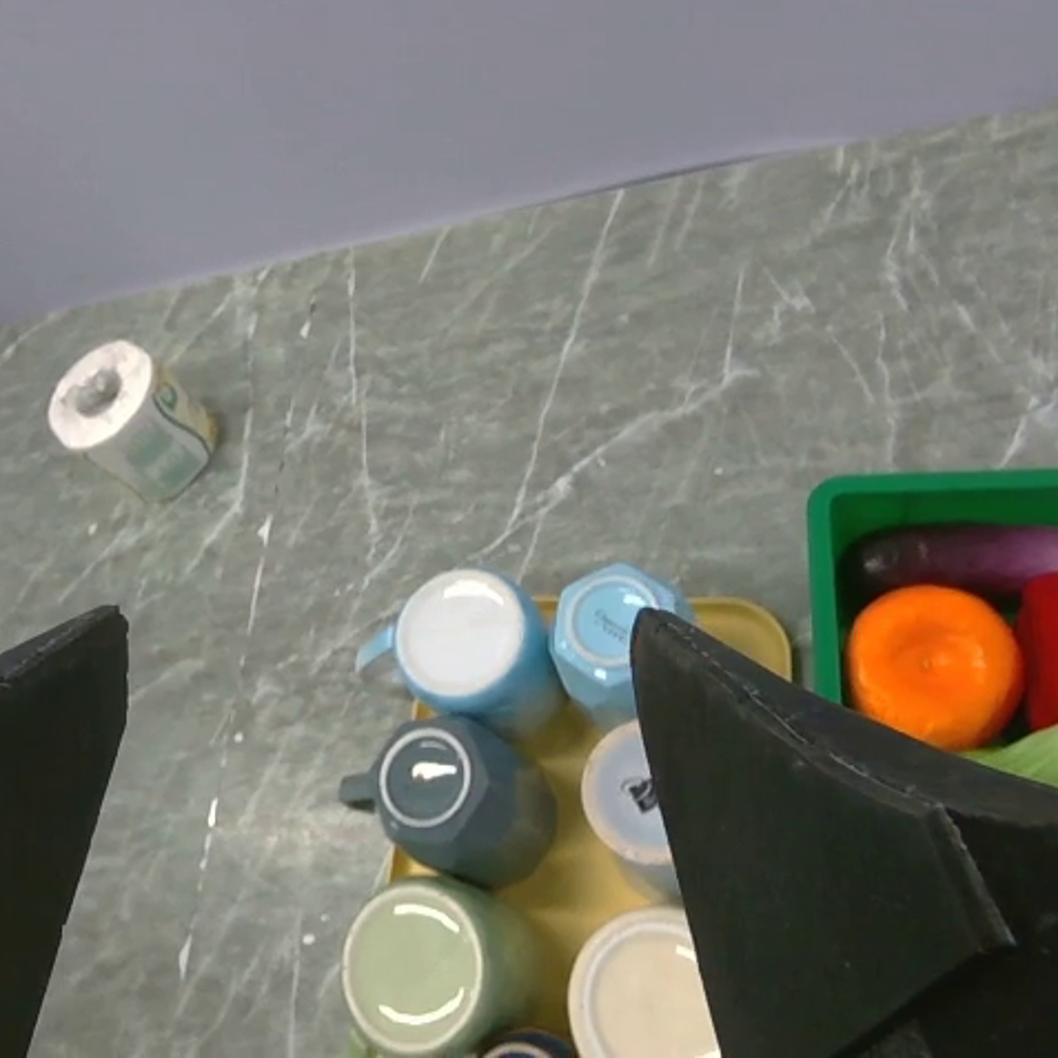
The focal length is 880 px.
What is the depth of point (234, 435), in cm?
73.9
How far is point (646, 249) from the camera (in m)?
0.665
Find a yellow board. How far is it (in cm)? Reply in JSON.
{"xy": [577, 890], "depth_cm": 47.8}
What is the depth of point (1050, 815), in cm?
6.3
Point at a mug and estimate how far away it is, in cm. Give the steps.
Pixel: (460, 801)
Endpoints: (412, 858), (505, 742)
Size in the image = √((505 − 412)² + (858 − 742)²) = 149 px
Real size ≈ 7.3 cm
Depth = focal length × real size / size in the image = 880 × 7.3 / 149 = 43.1 cm
